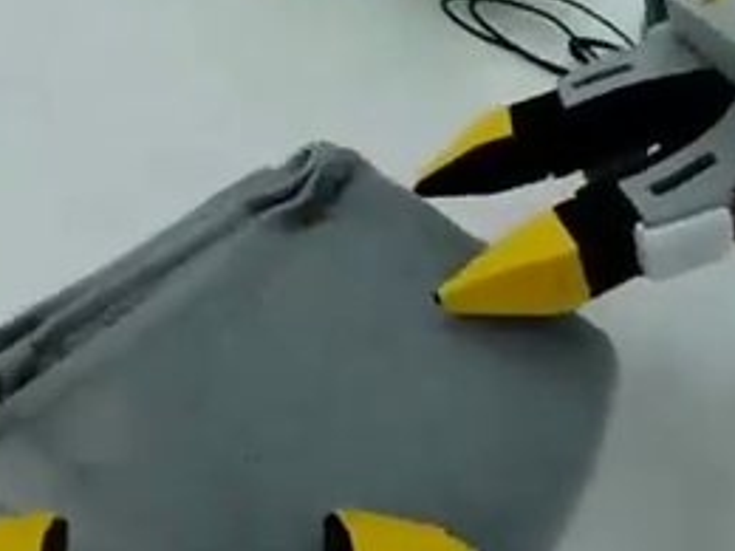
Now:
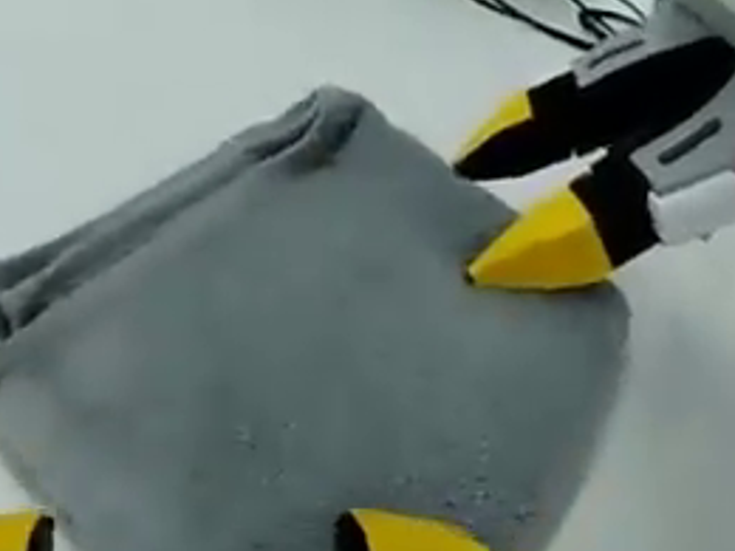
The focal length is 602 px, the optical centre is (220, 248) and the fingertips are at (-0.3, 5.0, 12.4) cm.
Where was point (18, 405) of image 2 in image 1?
[13, 466]
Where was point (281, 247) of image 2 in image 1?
[276, 300]
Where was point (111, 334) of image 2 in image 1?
[107, 395]
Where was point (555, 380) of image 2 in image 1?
[541, 419]
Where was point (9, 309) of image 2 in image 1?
[3, 373]
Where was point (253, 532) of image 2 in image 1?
out of view
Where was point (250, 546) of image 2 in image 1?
out of view
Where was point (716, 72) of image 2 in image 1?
[710, 105]
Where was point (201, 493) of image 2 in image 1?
[194, 547]
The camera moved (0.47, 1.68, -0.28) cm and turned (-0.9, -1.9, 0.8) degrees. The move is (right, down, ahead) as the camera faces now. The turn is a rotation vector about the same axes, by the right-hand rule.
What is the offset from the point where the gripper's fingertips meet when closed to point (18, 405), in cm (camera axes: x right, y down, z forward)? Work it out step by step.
In image 1: (13, 466)
Lens distortion: too large to triangulate
Depth ≈ 15.6 cm
Right of the camera ≈ -5.6 cm
Down from the camera ≈ 4.3 cm
Offset = (right, down, depth) − fingertips = (-5.6, 4.3, 15.6) − (-0.3, 5.0, 12.4) = (-5.3, -0.7, 3.2) cm
Would closing now pinch that exact spot? no
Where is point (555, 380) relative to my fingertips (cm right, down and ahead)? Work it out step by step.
In image 1: (541, 419)
Lens distortion: too large to triangulate
Depth ≈ 16.3 cm
Right of the camera ≈ 10.4 cm
Down from the camera ≈ 4.1 cm
Offset = (right, down, depth) − fingertips = (10.4, 4.1, 16.3) − (-0.3, 5.0, 12.4) = (10.7, -0.9, 3.9) cm
Would closing now pinch that exact spot? no
